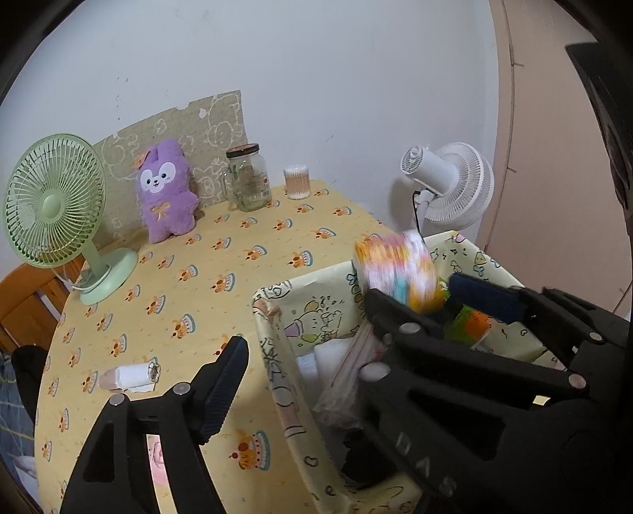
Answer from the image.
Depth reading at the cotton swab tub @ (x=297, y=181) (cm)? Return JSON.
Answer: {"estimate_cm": 51}
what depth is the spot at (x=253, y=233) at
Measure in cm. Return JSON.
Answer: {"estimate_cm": 43}
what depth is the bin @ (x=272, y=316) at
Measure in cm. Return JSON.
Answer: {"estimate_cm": 16}
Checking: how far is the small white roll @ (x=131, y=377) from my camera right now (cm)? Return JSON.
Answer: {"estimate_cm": 19}
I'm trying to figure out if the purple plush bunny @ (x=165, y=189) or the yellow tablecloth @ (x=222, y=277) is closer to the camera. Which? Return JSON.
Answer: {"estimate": "yellow tablecloth"}
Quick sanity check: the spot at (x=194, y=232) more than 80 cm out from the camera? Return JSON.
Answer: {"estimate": false}
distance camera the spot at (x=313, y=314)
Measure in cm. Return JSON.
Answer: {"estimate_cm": 19}
